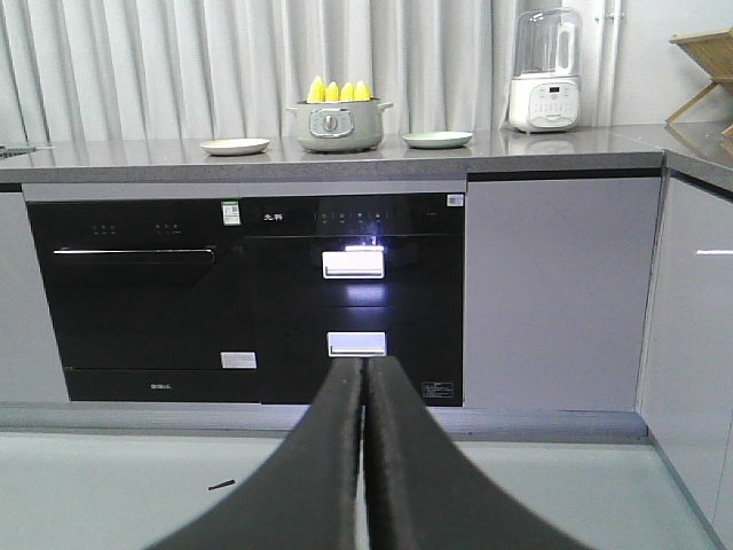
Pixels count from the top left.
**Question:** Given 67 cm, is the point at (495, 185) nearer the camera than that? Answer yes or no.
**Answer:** No

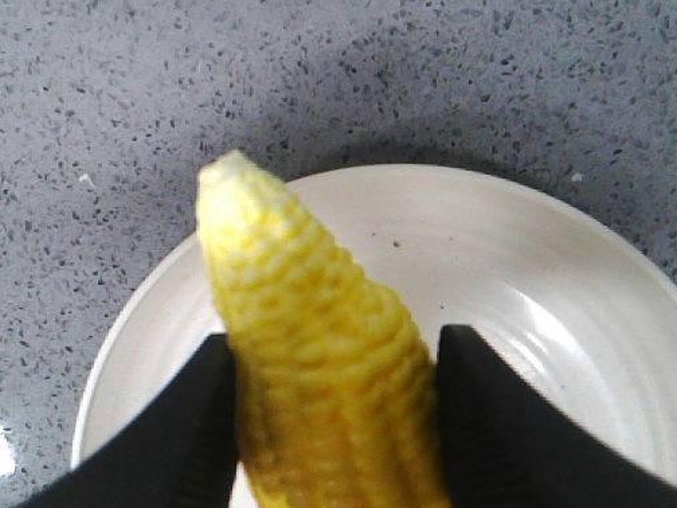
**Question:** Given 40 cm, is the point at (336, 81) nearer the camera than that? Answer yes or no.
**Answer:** Yes

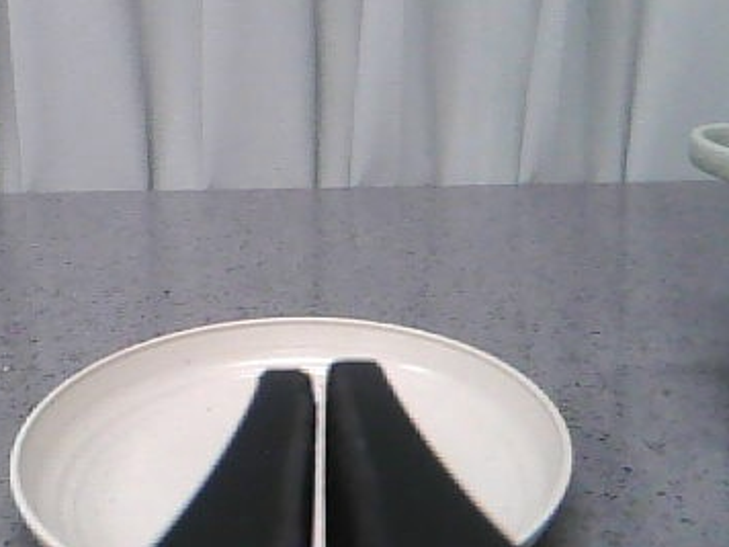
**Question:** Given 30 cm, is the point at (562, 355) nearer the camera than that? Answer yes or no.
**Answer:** No

